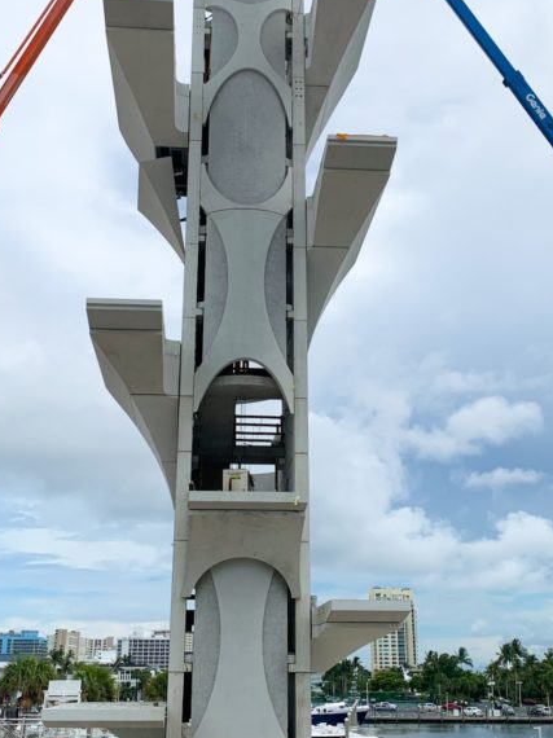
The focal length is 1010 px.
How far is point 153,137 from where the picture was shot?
28.4m

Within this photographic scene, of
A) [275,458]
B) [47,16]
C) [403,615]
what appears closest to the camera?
[403,615]

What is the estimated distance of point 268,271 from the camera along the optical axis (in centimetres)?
2699

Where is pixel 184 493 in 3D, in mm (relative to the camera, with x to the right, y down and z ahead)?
(-2258, 3032, 25114)

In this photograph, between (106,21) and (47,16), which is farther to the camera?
(47,16)

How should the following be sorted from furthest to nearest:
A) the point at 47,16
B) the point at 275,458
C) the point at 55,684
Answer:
the point at 55,684 → the point at 47,16 → the point at 275,458

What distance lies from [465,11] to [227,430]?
14919mm

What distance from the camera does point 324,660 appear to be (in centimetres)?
2572

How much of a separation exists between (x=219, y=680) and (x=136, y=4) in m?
16.6

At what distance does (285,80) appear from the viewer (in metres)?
28.8

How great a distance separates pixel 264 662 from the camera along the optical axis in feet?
79.9

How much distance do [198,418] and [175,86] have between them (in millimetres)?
9236

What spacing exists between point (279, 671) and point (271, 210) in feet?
38.8

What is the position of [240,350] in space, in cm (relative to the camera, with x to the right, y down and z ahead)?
(-94, -51, 2618)

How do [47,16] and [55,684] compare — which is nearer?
[47,16]

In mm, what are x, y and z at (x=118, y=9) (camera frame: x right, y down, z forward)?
(-3994, -9087, 24917)

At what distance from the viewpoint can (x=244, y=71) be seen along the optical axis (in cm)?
2864

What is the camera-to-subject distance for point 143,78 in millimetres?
26629

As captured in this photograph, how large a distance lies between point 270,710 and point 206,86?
16.7 meters

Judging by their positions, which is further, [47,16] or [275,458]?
[47,16]

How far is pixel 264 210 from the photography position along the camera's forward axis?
27.4 metres

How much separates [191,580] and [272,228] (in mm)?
9464

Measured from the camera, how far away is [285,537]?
24344mm
